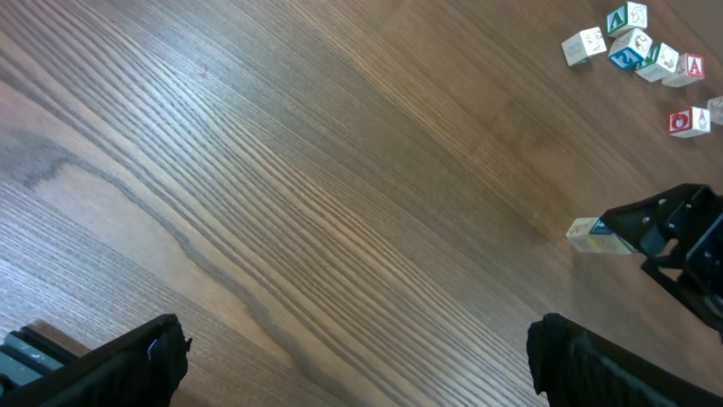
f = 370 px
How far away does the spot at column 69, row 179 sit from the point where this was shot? 11.9 inches.
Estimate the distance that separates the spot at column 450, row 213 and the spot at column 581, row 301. The distance is about 7.7 inches.
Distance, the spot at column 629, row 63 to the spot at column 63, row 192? roughly 24.8 inches
